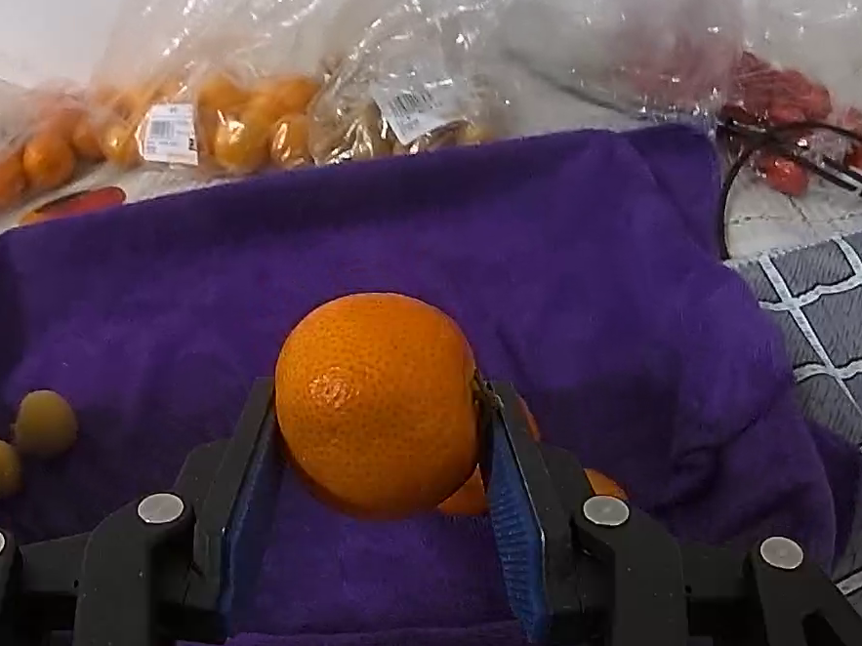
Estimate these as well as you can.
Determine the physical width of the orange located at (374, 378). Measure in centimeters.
It measures about 3.4 cm.
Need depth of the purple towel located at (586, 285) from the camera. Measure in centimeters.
23.1 cm, roughly.
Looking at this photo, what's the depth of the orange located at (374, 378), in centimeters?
Its depth is about 9.6 cm.
